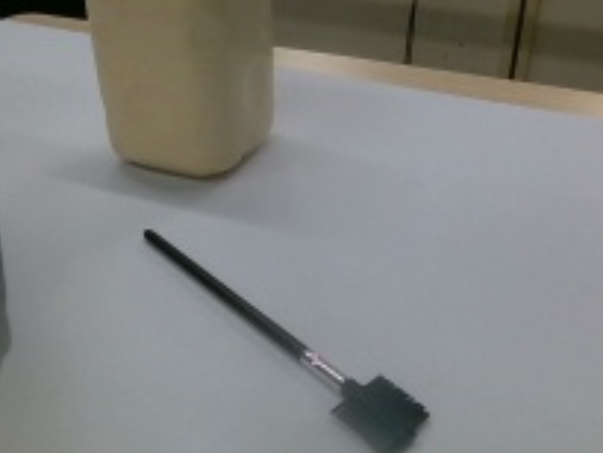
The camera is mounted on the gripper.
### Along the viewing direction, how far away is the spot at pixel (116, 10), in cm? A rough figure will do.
31 centimeters.

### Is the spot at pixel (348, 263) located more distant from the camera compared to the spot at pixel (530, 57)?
No.

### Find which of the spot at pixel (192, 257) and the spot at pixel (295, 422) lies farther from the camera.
The spot at pixel (192, 257).

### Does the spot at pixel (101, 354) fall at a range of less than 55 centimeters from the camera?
Yes.

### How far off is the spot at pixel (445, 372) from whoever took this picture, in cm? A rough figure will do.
24 centimeters.

